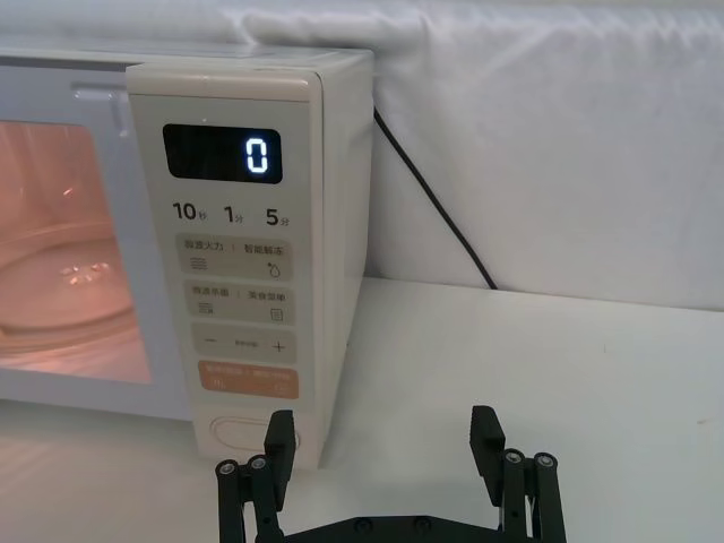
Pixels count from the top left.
**Who's farther from the camera here, the control panel at (243, 239) or the orange key at (248, 378)?**
The orange key.

**Who's farther from the camera here, the wide cream pill key at (243, 434) or the spot at (630, 401)?**
The spot at (630, 401).

**Who's farther from the camera here, the spot at (399, 345) or the spot at (153, 95)?**
The spot at (399, 345).

**Who's farther from the camera here, the spot at (609, 377) or the spot at (278, 378)?**
The spot at (609, 377).

